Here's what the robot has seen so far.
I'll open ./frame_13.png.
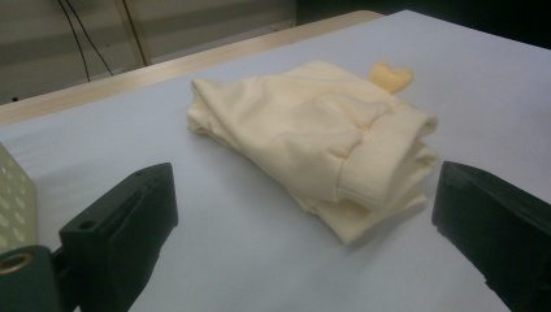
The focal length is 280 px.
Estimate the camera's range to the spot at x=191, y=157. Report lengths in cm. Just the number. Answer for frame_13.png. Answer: 25
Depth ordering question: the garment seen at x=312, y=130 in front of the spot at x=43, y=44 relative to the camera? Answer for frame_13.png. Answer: yes
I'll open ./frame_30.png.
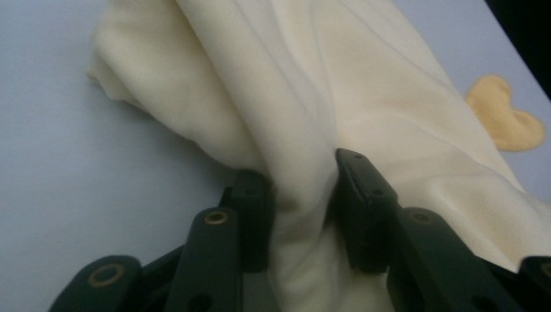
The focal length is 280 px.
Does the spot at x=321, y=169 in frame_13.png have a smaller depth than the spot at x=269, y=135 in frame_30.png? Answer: no
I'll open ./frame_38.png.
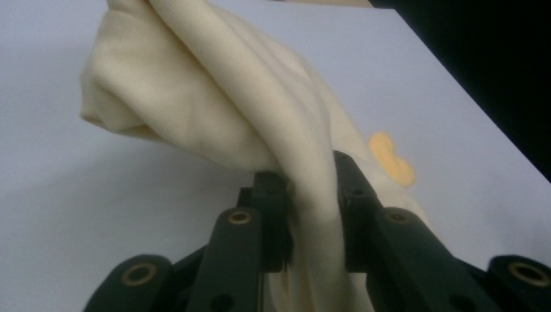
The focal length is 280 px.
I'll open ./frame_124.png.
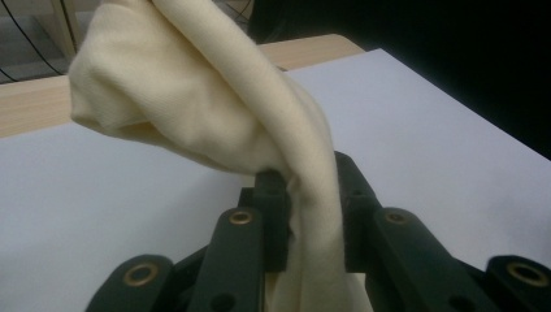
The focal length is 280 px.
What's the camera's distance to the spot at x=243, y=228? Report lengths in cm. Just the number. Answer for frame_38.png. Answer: 7
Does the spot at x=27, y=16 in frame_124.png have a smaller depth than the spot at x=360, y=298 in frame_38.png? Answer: no
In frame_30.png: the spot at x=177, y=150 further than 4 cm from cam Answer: yes
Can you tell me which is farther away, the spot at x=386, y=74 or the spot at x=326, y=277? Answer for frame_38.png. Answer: spot at x=386, y=74
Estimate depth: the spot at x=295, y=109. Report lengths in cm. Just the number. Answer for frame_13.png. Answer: 23
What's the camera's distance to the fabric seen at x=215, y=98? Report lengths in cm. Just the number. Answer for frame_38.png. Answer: 9
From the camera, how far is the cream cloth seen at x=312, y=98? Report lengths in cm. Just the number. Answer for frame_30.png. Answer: 10
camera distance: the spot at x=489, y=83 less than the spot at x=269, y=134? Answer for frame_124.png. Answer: no
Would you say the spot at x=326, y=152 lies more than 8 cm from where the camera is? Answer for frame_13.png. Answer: yes
